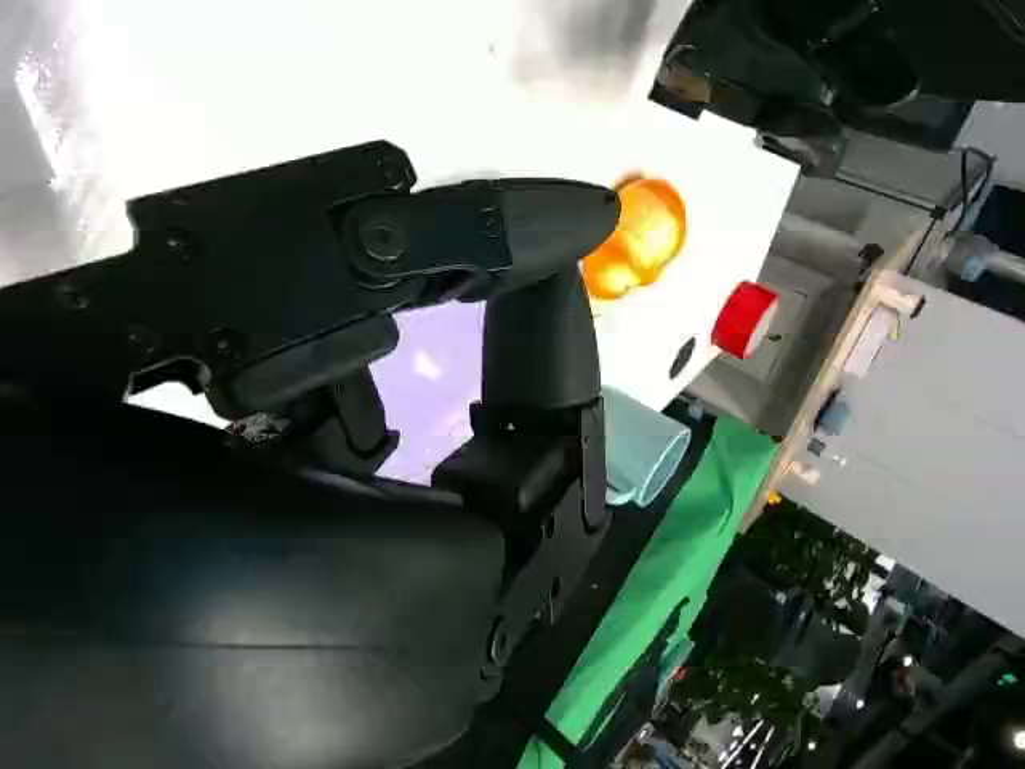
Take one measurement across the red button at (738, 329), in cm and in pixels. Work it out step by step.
Physical size: about 9.5 cm
Edge pixels: (727, 353), (761, 285)
Size in the image = sqrt((761 - 727)^2 + (353 - 285)^2) = 76 px
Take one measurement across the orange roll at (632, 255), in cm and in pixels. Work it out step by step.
Physical size: about 8.7 cm
Edge pixels: (612, 300), (667, 181)
Size in the image = sqrt((667 - 612)^2 + (300 - 181)^2) = 131 px
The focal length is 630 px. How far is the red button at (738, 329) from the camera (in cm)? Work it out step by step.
Distance from the camera = focal length * physical size / size in the image = 630 * 9.5 / 76 = 78.8 cm
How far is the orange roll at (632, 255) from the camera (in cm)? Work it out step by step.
Distance from the camera = focal length * physical size / size in the image = 630 * 8.7 / 131 = 41.8 cm
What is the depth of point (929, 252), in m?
2.256
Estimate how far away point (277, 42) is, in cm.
20.1
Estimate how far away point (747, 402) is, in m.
2.349
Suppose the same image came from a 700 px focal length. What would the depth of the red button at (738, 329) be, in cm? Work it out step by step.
Distance from the camera = focal length * physical size / size in the image = 700 * 9.5 / 76 = 87.5 cm
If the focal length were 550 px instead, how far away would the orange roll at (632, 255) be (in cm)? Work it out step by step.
Distance from the camera = focal length * physical size / size in the image = 550 * 8.7 / 131 = 36.5 cm
